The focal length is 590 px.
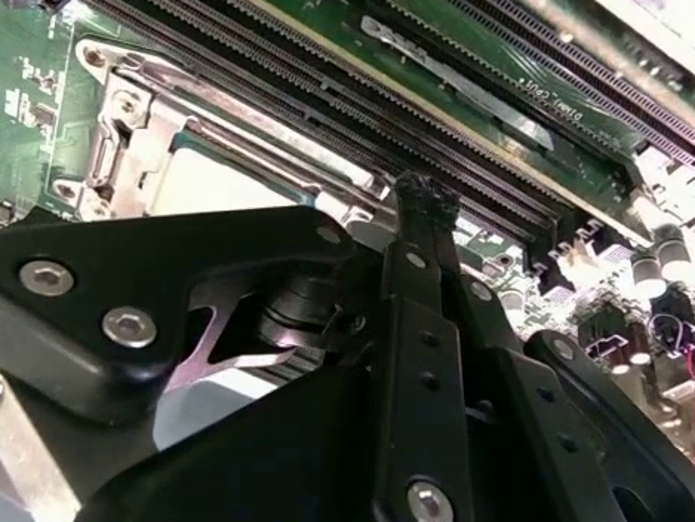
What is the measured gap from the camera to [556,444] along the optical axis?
7.9 centimetres

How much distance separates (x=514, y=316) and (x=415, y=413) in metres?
0.115

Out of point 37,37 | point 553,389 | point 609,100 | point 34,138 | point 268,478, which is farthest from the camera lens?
point 34,138

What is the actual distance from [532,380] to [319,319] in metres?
0.040

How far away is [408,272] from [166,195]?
0.301 ft

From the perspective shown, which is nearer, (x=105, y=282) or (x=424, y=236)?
(x=105, y=282)

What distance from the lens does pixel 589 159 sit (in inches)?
5.22

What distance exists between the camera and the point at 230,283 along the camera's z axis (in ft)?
0.306

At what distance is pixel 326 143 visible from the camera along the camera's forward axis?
0.507 ft

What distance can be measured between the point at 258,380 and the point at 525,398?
0.177 m

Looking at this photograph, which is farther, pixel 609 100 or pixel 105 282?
pixel 609 100

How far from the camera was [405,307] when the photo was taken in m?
0.094

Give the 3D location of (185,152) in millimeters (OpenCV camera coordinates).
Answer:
(-43, -29, 158)

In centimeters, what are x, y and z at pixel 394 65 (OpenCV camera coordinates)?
(0.9, -3.6, 10.9)

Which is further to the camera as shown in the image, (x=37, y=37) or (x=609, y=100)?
(x=37, y=37)

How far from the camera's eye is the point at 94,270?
0.078 meters

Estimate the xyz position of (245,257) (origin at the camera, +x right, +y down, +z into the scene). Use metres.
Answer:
(-0.016, -0.001, 0.095)

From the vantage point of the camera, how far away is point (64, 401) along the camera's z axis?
0.071 m

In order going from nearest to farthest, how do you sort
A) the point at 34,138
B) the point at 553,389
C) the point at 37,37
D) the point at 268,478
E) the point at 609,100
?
the point at 268,478 → the point at 553,389 → the point at 609,100 → the point at 37,37 → the point at 34,138

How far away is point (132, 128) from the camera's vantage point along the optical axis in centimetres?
16.0

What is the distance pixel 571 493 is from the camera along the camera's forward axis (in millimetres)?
71

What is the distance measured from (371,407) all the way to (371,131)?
9.0 centimetres

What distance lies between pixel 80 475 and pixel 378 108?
10.4cm
